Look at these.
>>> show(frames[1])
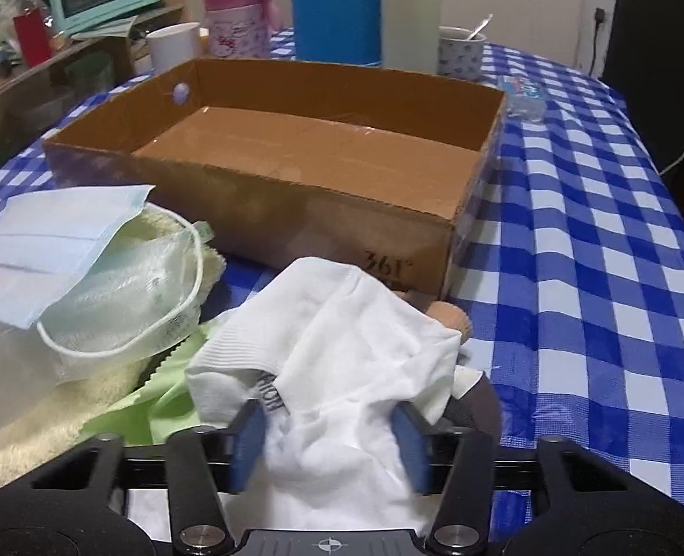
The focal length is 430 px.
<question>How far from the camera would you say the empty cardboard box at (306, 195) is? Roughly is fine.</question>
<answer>approximately 209 mm</answer>
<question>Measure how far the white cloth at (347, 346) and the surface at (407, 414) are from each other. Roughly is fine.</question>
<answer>approximately 42 mm</answer>
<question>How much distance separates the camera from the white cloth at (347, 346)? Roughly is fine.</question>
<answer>approximately 154 mm</answer>
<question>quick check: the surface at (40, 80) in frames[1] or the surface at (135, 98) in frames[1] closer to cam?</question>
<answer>the surface at (135, 98) in frames[1]</answer>
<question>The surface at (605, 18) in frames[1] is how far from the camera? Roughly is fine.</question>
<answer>approximately 670 mm</answer>
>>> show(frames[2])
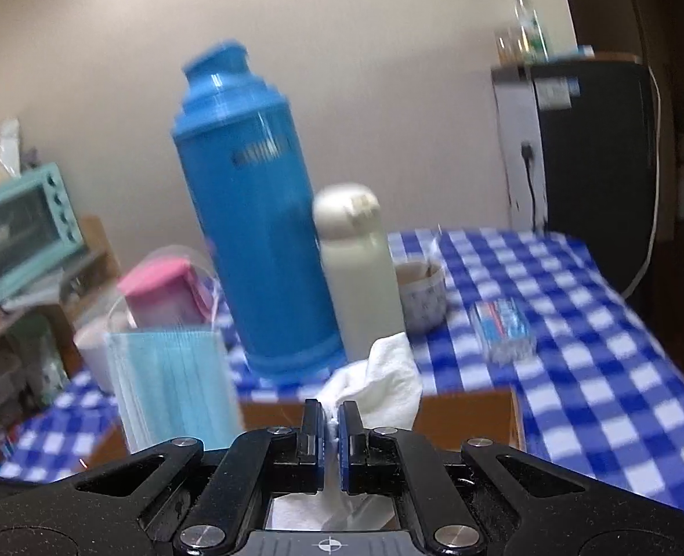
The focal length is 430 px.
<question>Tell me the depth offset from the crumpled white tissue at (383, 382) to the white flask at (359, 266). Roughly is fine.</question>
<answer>approximately 249 mm</answer>
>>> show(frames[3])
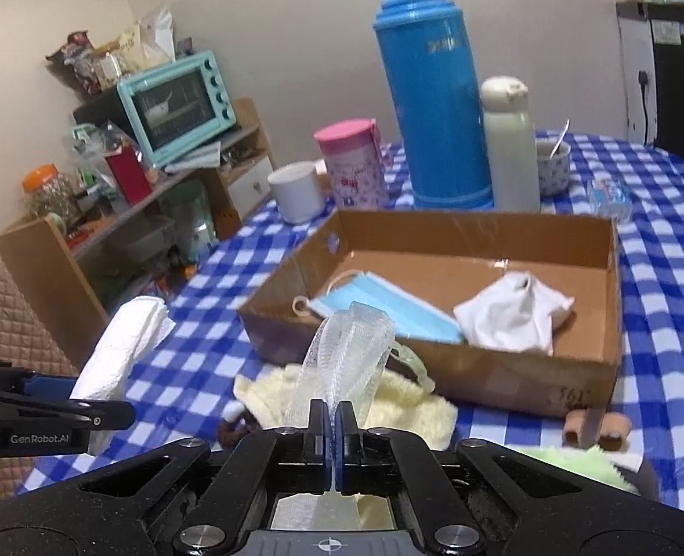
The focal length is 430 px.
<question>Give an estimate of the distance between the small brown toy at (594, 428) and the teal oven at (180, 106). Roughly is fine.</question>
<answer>approximately 1345 mm</answer>
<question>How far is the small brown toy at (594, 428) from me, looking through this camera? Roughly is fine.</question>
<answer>approximately 254 mm</answer>
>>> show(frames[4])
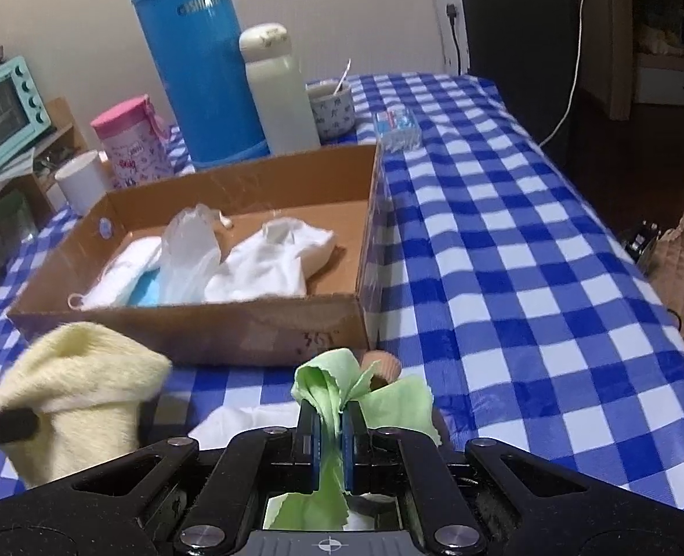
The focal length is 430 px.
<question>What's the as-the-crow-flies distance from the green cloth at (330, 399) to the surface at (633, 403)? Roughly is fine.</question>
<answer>approximately 207 mm</answer>
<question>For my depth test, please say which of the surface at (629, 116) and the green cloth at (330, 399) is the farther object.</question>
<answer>the surface at (629, 116)</answer>
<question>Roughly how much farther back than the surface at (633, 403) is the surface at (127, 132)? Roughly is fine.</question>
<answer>approximately 321 mm</answer>
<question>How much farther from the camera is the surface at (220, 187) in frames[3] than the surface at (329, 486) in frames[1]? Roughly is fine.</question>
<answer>1184 mm</answer>
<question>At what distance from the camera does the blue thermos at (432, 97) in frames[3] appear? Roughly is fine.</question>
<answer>approximately 522 mm</answer>
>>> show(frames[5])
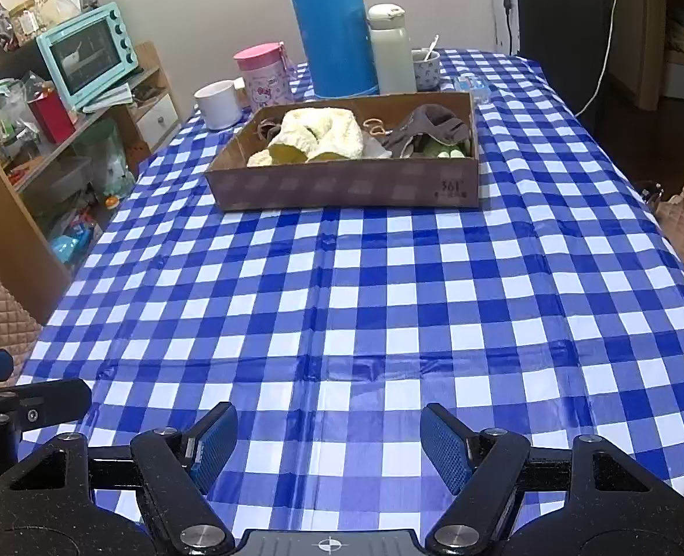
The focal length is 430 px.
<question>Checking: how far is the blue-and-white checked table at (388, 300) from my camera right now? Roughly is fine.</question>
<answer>approximately 403 mm</answer>
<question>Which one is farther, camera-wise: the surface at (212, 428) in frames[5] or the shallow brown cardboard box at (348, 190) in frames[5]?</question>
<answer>the shallow brown cardboard box at (348, 190) in frames[5]</answer>
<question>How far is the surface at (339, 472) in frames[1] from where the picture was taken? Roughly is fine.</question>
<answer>approximately 117 mm</answer>
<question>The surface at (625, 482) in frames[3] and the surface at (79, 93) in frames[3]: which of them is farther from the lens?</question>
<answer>the surface at (79, 93) in frames[3]</answer>
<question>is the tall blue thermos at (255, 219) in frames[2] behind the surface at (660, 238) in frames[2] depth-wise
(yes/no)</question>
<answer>no</answer>
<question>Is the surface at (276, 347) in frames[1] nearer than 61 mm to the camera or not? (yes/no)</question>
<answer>no</answer>
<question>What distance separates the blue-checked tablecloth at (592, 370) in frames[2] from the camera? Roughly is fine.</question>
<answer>approximately 360 mm</answer>
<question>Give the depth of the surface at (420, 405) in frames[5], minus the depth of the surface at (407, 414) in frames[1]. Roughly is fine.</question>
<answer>201 mm</answer>
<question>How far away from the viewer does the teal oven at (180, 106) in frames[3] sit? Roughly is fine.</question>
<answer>approximately 1219 mm</answer>
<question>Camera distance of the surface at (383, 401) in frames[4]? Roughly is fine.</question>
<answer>approximately 144 mm</answer>
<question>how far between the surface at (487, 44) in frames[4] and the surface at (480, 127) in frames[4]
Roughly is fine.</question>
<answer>approximately 441 mm</answer>
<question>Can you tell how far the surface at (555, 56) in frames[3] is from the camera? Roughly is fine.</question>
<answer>approximately 1005 mm</answer>
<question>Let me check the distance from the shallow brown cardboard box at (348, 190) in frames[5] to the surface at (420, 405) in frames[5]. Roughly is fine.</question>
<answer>approximately 276 mm</answer>
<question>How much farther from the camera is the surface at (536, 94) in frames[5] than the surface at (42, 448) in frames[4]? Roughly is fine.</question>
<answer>509 mm</answer>
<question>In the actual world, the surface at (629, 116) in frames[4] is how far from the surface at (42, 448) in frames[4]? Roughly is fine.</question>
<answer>approximately 3034 mm</answer>
